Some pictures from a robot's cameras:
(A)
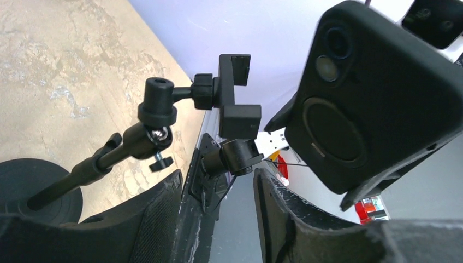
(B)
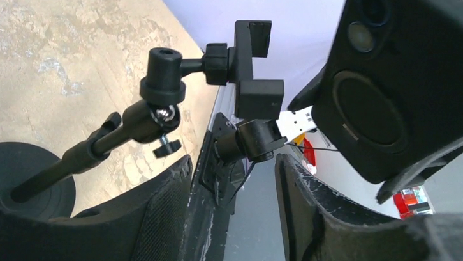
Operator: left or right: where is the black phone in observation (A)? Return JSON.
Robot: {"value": "right"}
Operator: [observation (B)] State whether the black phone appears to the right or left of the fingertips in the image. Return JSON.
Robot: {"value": "right"}
